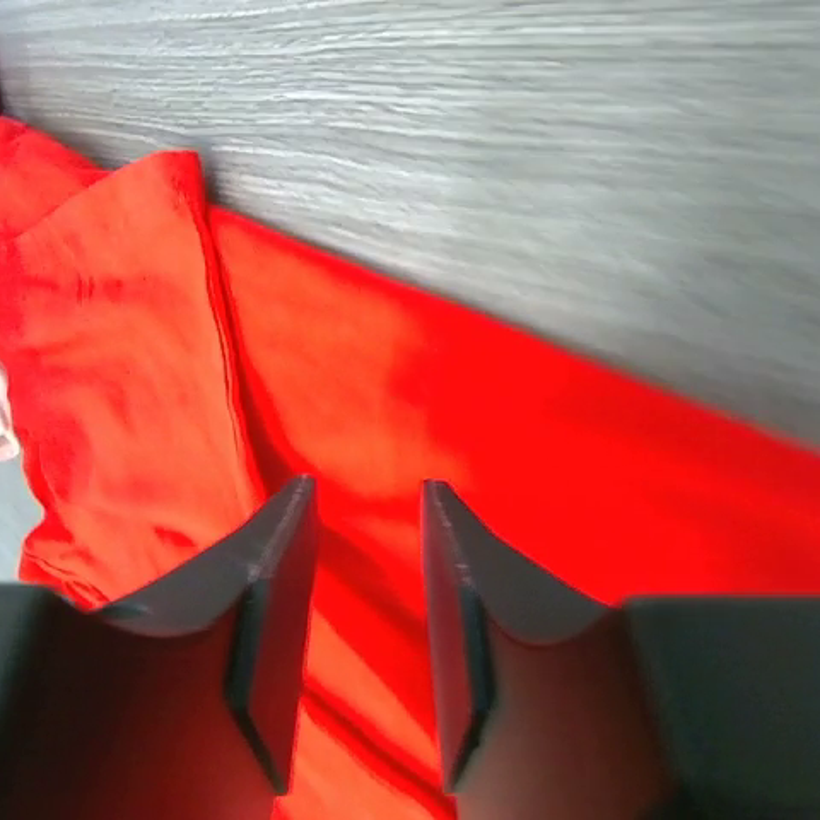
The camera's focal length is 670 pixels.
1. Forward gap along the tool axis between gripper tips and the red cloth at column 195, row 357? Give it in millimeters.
Roughly 85 millimeters.
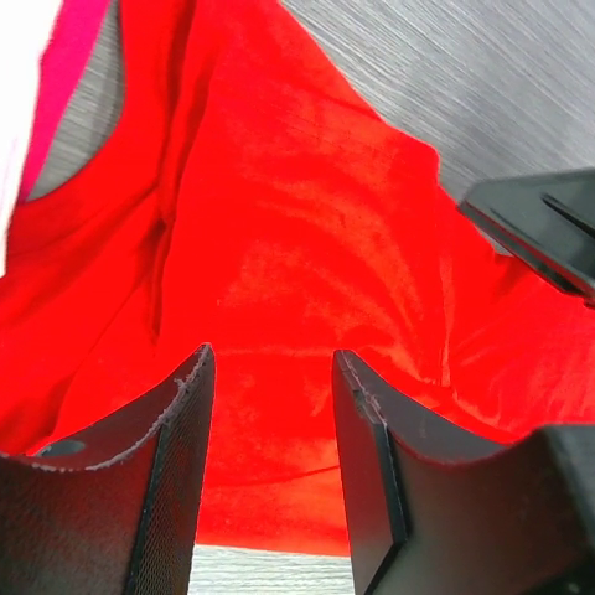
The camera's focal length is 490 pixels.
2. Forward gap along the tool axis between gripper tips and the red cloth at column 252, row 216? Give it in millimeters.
Roughly 106 millimeters.
